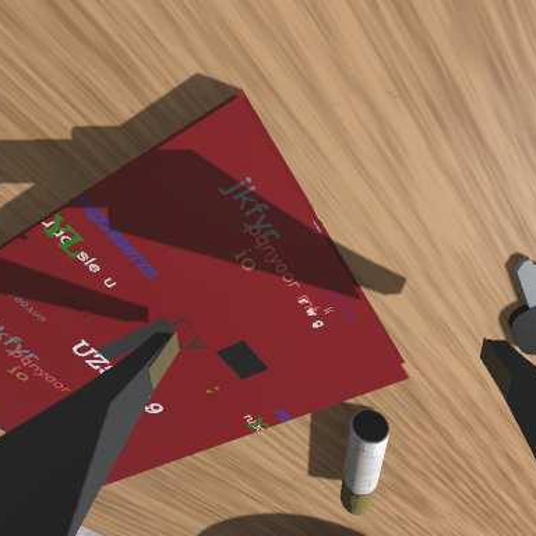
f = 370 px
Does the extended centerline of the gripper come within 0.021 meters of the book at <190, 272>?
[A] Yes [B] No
B
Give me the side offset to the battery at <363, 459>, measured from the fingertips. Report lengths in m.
Right by 0.017 meters.
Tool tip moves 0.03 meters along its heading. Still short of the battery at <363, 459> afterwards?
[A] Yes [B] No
B
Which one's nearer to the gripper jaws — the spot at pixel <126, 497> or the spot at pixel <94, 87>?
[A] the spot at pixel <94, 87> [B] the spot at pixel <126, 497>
A
